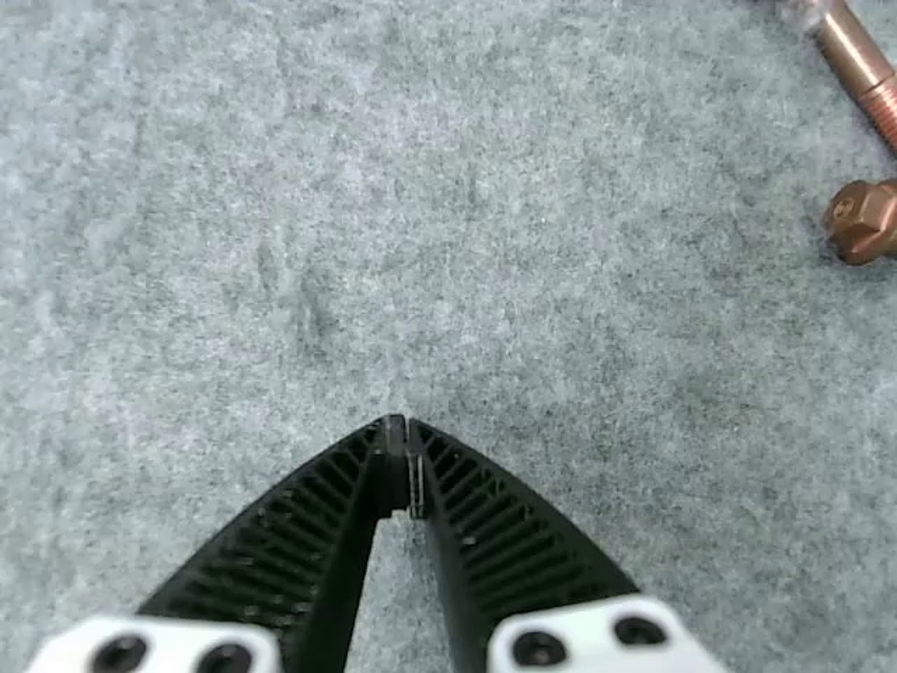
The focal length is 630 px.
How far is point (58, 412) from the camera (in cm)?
15.0
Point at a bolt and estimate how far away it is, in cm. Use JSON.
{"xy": [861, 225], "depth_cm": 14.3}
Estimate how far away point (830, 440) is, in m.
0.147
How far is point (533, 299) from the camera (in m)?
0.154
